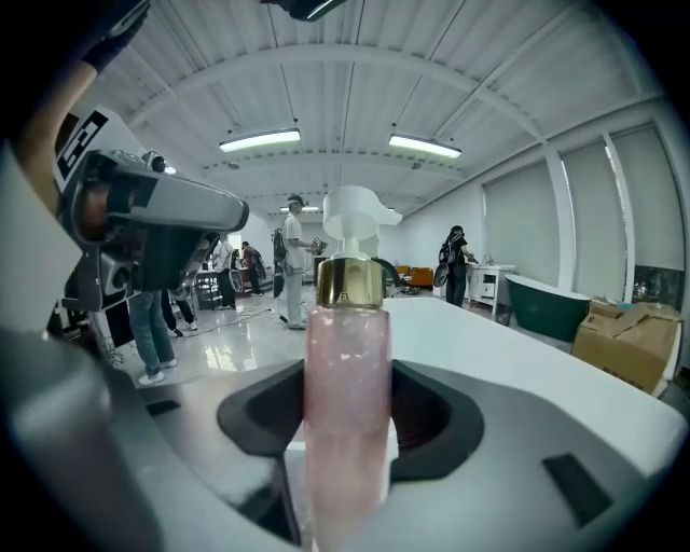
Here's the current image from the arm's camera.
<question>which of the spot at (396, 193) and the spot at (383, 173) does the camera see from farther away</question>
<answer>Of the spot at (396, 193) and the spot at (383, 173), the one farther from the camera is the spot at (396, 193).</answer>
<question>Give the range difference of the spot at (312, 215) relative to the spot at (444, 272).</question>
<answer>In this image, the spot at (312, 215) is behind the spot at (444, 272) by roughly 2.48 m.</answer>
<question>Checking: how far is the spot at (233, 152) from my camera right now?</question>
<answer>In this image, the depth of the spot at (233, 152) is roughly 2.17 m.</answer>
<question>3 m: is the spot at (295, 342) farther than that from the camera? True or false?</question>
<answer>false</answer>
<question>Estimate how far from the lens the spot at (231, 177) is.</question>
<answer>Relative to the camera, the spot at (231, 177) sits at a depth of 2.93 m.</answer>
<question>distance the spot at (444, 272) and the spot at (233, 152)</question>
<answer>The distance from the spot at (444, 272) to the spot at (233, 152) is 4.49 m.</answer>
<question>Say how far the spot at (396, 193) is from the spot at (295, 342).</question>
<answer>The straight-line distance between the spot at (396, 193) and the spot at (295, 342) is 4.78 m.</answer>
